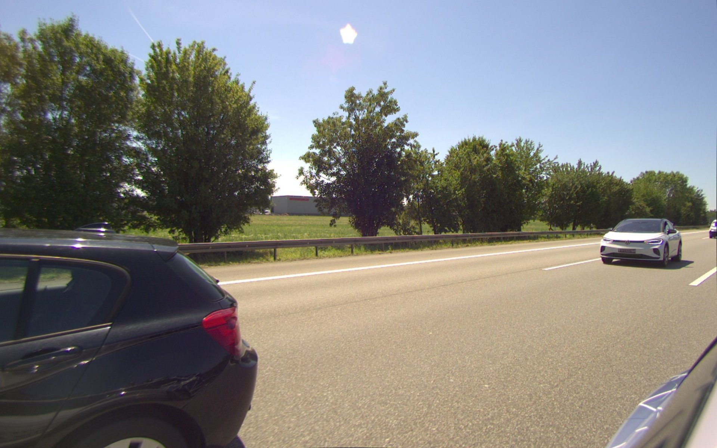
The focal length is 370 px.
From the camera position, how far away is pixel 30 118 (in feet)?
43.4

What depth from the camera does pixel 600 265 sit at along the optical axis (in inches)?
473

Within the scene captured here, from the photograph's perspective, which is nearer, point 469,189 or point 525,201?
point 469,189

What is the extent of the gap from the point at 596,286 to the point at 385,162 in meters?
16.3

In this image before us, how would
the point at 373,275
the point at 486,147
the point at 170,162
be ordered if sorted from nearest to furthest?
the point at 373,275, the point at 170,162, the point at 486,147

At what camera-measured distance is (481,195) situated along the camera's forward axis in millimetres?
32603

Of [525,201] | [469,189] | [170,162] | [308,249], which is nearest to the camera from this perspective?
[170,162]

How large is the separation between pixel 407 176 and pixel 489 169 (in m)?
10.2

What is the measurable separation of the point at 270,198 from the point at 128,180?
759 centimetres

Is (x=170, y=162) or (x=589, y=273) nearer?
(x=589, y=273)

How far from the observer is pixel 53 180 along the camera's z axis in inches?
499

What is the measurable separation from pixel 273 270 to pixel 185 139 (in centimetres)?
849

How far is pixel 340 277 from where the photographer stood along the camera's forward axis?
31.4ft

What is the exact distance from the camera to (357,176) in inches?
910

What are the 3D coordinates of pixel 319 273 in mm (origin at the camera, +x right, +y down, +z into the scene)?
(-937, 1421, 10260)

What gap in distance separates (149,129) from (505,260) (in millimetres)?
14851

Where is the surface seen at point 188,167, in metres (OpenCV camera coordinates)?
(-6.83, -2.10, 15.31)

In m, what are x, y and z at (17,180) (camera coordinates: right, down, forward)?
(-11.23, -1.27, 12.37)

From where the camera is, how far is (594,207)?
159 feet

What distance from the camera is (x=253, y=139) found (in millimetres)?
17410

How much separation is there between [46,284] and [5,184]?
43.5ft

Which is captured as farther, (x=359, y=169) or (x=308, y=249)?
(x=359, y=169)

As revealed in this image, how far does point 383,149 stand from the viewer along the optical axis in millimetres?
23218
